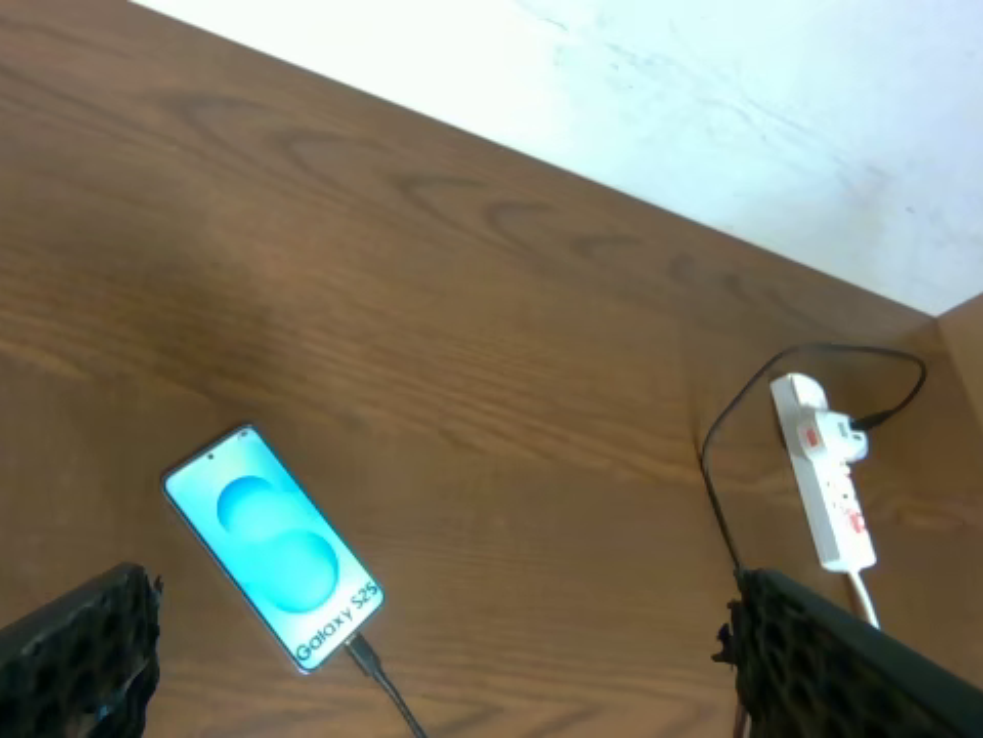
Dragging a cursor across the photo from the left edge to the right edge, which would it pass first, the phone or the white adapter? -> the phone
To make the phone as far from the camera as the white adapter, which way would the phone need to move, away from the camera or toward the camera? -> away from the camera
Suppose scene points in front of the lens get negative z values. Which object's z is the maximum of the two, the white adapter or the phone? -> the phone
If this photo were printed on thin paper and held up to a light, would the phone look to the right or left of the white adapter when seen from the front? -> left
